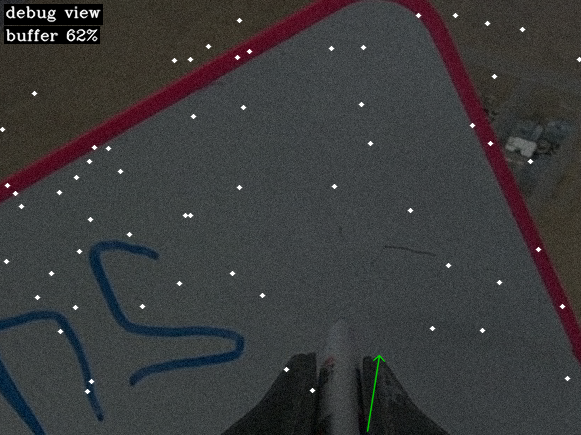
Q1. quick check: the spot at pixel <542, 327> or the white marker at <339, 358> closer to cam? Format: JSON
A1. {"estimate": "white marker at <339, 358>"}

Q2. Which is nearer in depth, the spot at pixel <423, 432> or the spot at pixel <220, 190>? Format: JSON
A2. {"estimate": "spot at pixel <423, 432>"}

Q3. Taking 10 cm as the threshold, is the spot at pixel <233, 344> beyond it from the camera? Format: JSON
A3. {"estimate": true}

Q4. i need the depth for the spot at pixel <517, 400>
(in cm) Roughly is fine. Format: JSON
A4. {"estimate_cm": 22}

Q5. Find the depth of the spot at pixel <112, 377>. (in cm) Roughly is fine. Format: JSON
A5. {"estimate_cm": 22}

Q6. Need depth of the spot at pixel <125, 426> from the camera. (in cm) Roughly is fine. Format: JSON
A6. {"estimate_cm": 22}

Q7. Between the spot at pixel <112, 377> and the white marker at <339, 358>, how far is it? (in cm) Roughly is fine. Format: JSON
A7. {"estimate_cm": 11}

